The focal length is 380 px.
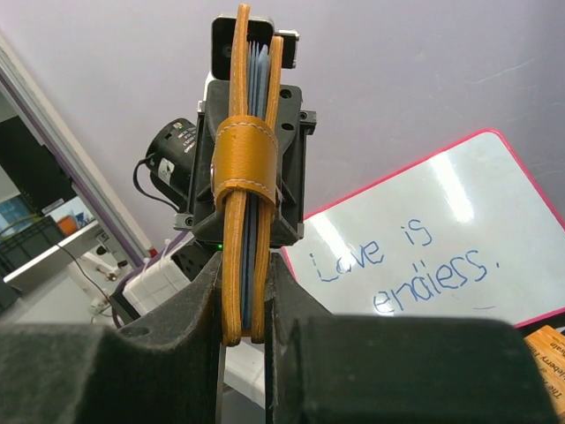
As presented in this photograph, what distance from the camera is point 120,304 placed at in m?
0.507

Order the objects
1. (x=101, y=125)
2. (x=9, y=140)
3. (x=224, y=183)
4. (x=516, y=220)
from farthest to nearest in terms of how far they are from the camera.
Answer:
(x=9, y=140), (x=101, y=125), (x=516, y=220), (x=224, y=183)

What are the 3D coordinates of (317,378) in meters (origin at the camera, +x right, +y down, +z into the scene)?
(0.003, 0.014, 0.031)

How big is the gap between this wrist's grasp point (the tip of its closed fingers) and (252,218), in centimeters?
2.8

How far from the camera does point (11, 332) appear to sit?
0.103 ft

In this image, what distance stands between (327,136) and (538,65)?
1.130 ft

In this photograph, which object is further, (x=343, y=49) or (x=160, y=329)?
(x=343, y=49)

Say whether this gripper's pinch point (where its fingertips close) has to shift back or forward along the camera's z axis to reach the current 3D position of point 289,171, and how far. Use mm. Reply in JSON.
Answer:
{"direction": "forward", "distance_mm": 88}

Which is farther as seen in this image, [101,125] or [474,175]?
[101,125]

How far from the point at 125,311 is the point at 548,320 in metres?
0.609

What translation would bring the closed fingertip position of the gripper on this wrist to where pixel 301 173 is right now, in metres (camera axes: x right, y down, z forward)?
(0.026, -0.044, 0.098)

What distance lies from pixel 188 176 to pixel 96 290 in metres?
1.025

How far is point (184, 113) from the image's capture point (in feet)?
2.196

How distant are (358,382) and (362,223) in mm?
659

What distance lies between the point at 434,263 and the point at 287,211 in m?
0.465

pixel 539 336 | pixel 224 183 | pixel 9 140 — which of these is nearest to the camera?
pixel 224 183

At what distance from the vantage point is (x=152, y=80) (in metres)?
0.651

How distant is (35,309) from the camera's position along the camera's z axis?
2454 mm

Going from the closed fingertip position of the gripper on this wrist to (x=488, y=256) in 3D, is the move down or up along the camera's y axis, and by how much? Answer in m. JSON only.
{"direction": "down", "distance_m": 0.049}

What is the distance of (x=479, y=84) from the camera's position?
0.625 meters

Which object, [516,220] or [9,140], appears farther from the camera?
[9,140]

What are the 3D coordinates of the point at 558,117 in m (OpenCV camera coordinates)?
(0.450, -0.155, 0.639)

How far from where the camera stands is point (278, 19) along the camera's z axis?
602 millimetres

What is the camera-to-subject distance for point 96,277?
1.111 m

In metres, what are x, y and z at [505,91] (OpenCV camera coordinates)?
(0.358, -0.194, 0.628)

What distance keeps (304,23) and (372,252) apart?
1.270 ft

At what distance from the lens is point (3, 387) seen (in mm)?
29
